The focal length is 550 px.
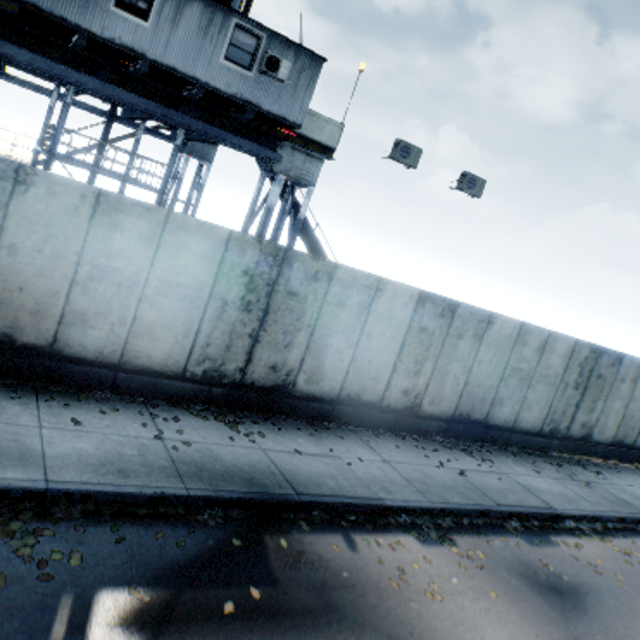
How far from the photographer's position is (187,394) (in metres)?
10.6

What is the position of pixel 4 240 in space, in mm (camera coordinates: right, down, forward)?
(-4901, -1240, 8132)

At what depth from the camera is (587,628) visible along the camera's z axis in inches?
350

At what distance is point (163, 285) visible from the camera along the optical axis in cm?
965

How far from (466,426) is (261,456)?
7.08 meters

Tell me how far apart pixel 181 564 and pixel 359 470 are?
185 inches

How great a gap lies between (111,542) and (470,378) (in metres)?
10.1

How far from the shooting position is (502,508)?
38.1ft

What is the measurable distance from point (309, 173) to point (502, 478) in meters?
9.36

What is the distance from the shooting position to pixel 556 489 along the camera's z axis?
46.3 ft

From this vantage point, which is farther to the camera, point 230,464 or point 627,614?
point 627,614

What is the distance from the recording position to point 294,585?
714 cm

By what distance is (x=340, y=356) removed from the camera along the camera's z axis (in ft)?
40.0

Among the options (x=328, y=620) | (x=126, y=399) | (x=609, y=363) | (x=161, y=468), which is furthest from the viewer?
(x=609, y=363)

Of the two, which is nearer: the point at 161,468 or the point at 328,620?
the point at 328,620

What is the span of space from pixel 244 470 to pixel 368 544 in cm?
216

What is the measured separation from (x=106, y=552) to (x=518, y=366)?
11.8 m

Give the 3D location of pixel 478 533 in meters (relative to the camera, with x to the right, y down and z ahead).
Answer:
(2.78, 3.74, 10.56)

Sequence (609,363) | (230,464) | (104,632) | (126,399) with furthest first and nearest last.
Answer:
(609,363)
(126,399)
(230,464)
(104,632)

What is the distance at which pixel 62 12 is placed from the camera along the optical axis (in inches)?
406

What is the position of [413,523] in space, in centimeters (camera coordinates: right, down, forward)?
(154, 339, 996)

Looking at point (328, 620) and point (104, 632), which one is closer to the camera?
point (104, 632)

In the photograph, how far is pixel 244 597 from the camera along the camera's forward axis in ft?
21.6
